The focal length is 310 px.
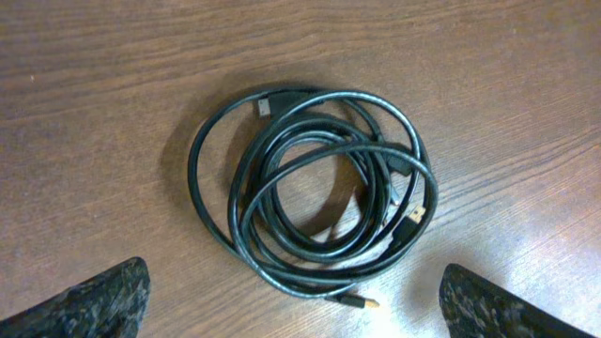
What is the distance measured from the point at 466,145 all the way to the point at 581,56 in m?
0.207

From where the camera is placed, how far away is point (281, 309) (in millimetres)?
217

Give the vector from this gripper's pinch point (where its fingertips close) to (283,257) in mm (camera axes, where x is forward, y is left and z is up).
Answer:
(121, 13, -29)

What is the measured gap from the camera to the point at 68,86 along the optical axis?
0.172 metres

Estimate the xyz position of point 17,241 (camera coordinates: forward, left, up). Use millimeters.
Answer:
(164, 155, -39)

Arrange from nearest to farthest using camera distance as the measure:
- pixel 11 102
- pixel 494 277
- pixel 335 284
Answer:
pixel 11 102 → pixel 335 284 → pixel 494 277

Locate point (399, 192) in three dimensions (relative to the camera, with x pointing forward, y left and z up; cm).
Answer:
(25.2, -8.1, -1.9)

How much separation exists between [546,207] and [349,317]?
0.824 feet

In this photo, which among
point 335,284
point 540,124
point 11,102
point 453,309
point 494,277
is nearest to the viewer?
point 453,309

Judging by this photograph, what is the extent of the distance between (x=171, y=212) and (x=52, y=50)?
4.44 inches

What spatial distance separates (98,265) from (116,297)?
12.5cm

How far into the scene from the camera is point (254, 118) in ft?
0.689

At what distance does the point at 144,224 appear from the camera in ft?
0.609

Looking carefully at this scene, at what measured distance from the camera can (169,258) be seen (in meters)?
0.191

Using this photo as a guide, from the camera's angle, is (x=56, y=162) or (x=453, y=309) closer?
(x=453, y=309)

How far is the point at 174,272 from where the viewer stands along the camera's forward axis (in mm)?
192

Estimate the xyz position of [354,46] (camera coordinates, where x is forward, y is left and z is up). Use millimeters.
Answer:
(238, -41, 97)

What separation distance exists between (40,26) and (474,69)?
12.95 inches

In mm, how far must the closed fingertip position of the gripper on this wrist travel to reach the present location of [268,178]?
100

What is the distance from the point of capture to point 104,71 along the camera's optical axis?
178mm

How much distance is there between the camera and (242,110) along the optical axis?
20.7 centimetres

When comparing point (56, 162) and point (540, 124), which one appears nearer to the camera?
point (56, 162)

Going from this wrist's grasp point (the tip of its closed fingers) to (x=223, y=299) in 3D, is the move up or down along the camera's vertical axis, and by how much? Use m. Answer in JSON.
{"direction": "down", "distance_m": 0.053}

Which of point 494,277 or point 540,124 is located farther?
point 540,124

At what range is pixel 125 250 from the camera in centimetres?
18.2

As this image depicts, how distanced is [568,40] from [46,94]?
480 millimetres

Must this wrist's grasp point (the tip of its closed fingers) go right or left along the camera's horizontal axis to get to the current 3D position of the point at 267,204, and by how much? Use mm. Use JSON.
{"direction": "left", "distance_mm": 22}
